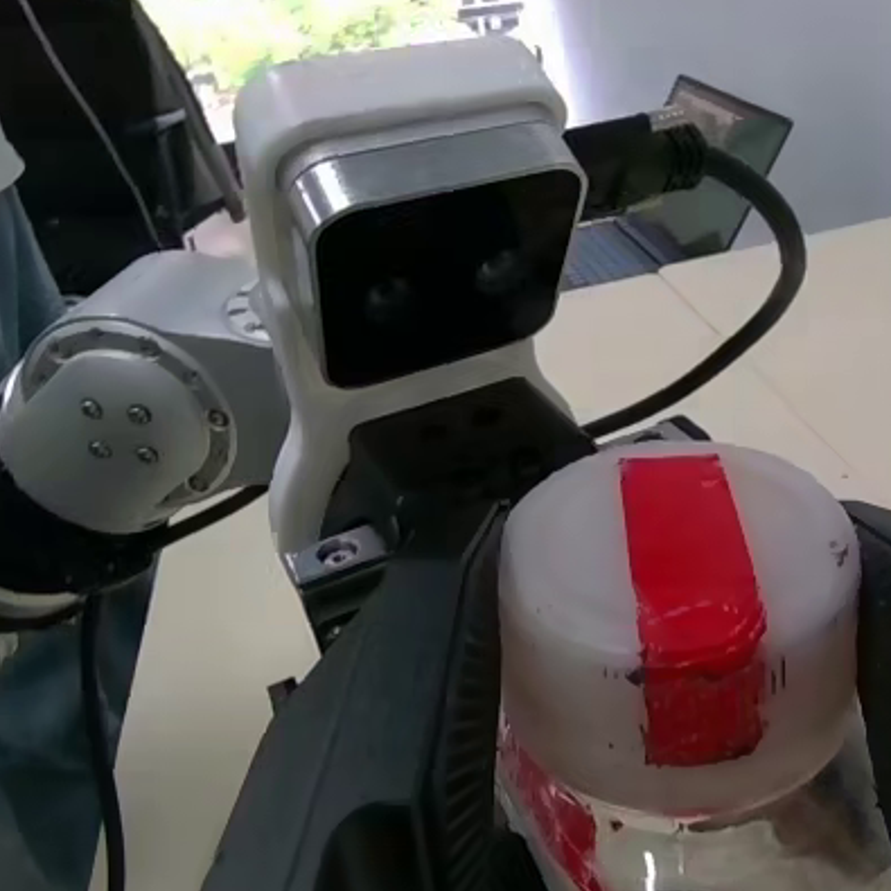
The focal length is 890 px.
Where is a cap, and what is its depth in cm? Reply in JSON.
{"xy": [682, 583], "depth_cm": 8.2}
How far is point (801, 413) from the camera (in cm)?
50.7
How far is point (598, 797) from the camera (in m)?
0.088
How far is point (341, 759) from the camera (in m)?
0.061
